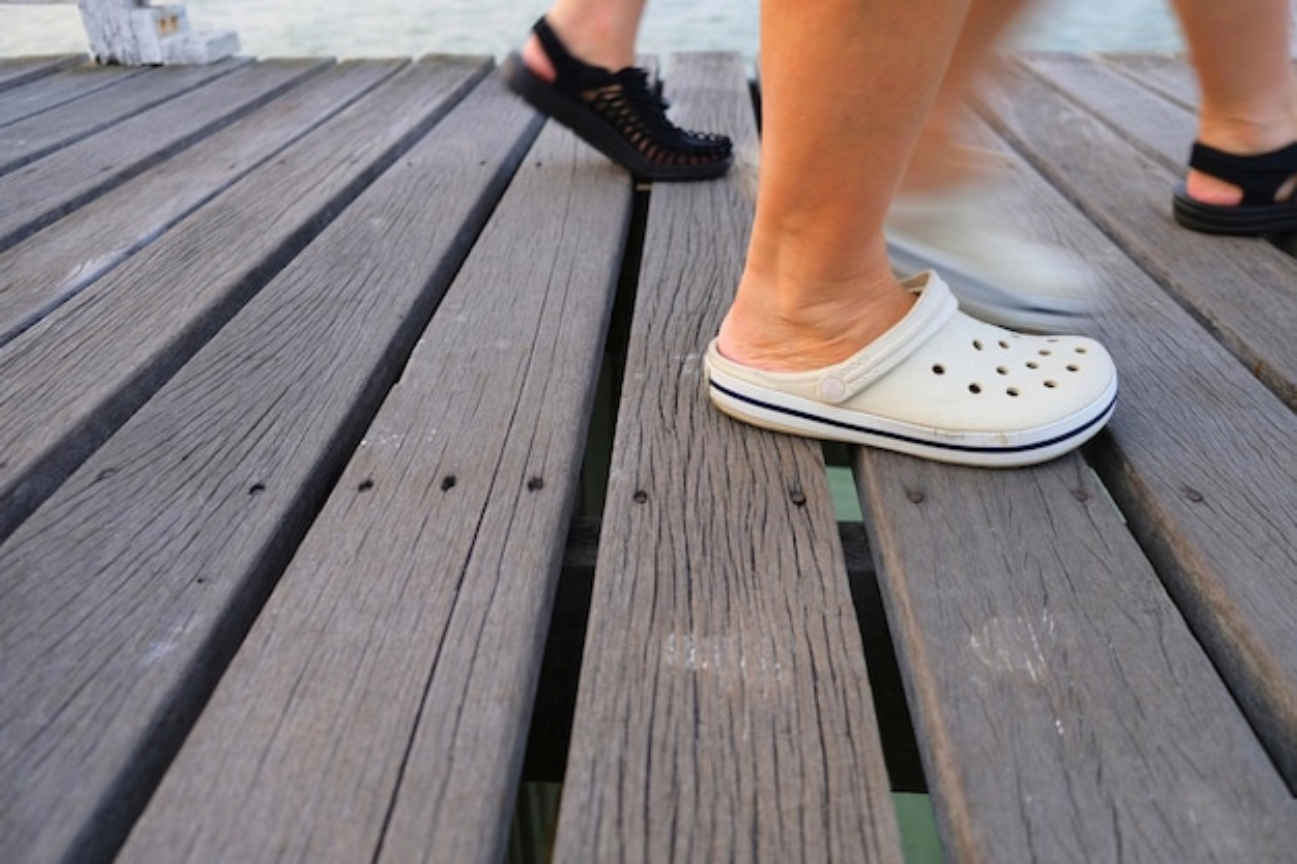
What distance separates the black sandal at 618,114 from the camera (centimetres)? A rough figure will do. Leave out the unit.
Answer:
154
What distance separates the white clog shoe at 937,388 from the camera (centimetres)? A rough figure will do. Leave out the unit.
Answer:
103
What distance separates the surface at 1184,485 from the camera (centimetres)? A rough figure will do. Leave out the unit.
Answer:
101
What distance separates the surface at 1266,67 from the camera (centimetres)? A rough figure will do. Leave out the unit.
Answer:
135
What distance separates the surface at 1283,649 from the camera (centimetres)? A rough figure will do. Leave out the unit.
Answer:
87
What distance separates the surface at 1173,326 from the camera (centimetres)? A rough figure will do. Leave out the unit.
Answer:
122
